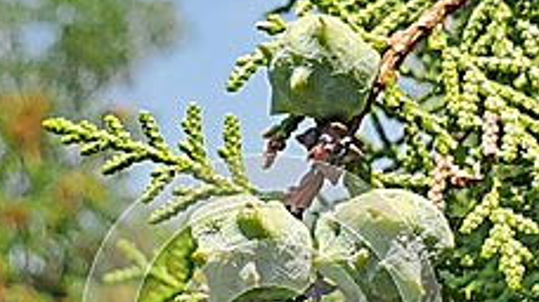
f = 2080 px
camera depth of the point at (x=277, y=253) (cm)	28
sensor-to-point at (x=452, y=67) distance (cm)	30
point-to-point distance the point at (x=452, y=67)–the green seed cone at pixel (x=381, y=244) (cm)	3
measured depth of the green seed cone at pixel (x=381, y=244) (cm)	28
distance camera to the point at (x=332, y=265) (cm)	28
